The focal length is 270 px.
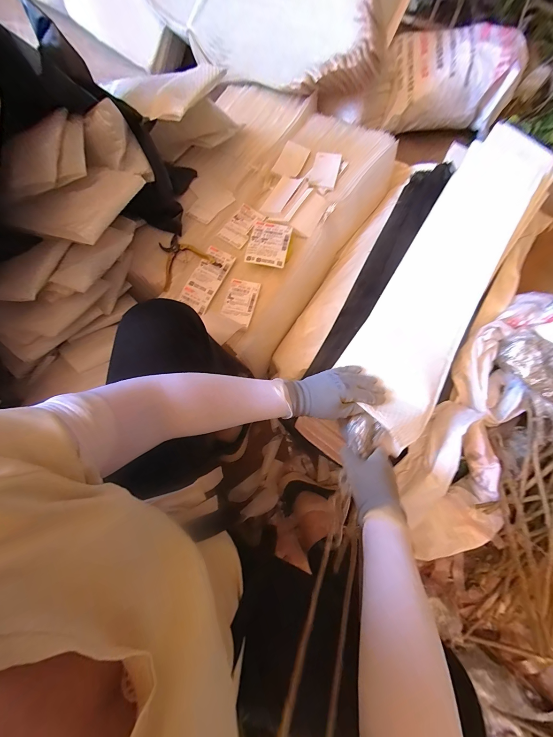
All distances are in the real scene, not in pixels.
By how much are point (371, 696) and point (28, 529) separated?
313 mm

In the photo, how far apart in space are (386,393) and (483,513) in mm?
371

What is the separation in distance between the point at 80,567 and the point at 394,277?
0.65 meters

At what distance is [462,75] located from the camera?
881 mm

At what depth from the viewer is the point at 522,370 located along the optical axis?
23.85 inches

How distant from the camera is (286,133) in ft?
2.69

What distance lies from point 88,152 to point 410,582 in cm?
87.2

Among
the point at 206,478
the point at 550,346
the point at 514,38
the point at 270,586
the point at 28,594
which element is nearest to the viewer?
the point at 28,594

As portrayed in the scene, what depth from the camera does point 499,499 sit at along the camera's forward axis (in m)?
0.56

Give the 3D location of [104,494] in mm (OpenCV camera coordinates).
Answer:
(-130, 96, 204)

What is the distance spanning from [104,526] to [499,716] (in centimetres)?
85.7

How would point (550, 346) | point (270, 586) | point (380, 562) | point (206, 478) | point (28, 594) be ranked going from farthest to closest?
1. point (550, 346)
2. point (270, 586)
3. point (206, 478)
4. point (380, 562)
5. point (28, 594)

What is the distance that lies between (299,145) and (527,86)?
111.1 cm

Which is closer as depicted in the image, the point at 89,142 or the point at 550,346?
the point at 89,142

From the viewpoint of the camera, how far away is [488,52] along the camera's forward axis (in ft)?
2.82

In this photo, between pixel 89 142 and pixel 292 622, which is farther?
pixel 89 142

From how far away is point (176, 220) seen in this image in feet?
2.27

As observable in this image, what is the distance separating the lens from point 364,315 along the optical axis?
584 millimetres

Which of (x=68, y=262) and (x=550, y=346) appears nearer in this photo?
(x=68, y=262)

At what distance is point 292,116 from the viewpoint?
2.745 ft

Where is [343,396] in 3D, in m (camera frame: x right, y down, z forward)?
(0.103, 0.043, 0.411)

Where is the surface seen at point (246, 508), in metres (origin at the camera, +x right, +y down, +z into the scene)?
(-0.077, 0.355, 0.682)

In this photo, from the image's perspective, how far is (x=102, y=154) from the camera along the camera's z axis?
558 millimetres
